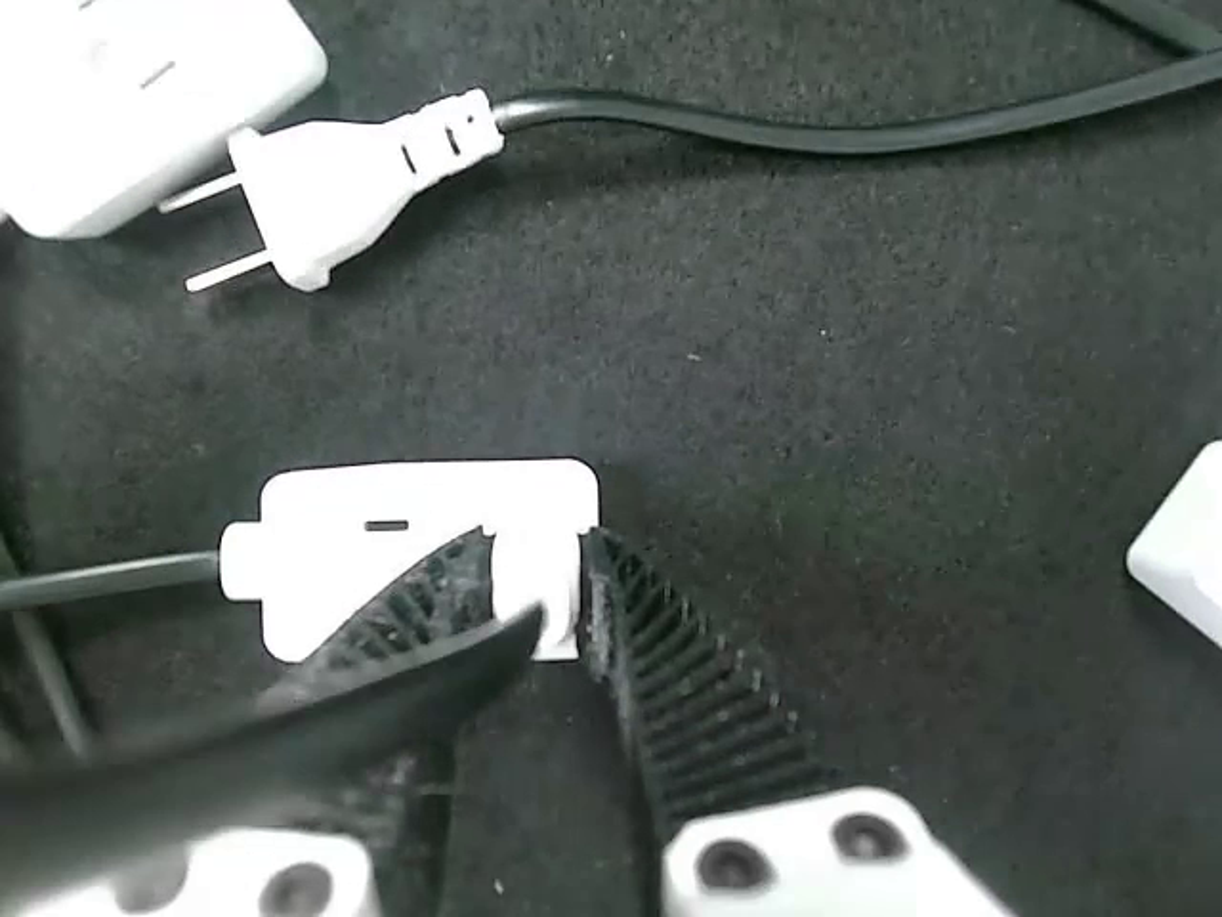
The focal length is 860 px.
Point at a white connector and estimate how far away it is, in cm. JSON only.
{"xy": [325, 182], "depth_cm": 12.1}
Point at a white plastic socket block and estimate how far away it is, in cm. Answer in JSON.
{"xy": [337, 533], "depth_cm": 13.3}
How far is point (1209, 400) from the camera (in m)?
0.148
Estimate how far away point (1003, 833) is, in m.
0.150
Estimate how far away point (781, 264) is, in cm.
14.1
